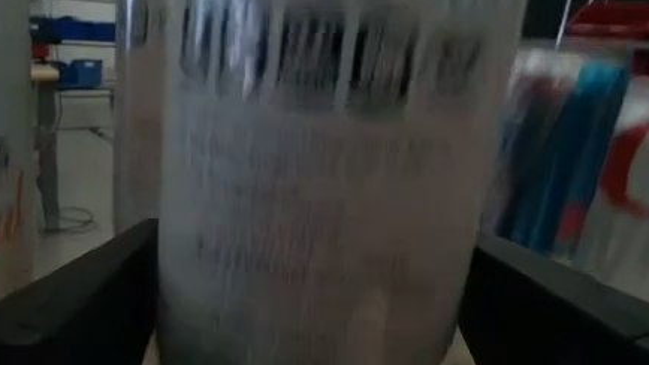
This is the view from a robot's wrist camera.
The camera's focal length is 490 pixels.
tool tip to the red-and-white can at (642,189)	17.7cm
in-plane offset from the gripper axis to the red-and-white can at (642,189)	14.9cm to the right, then 2.5cm down
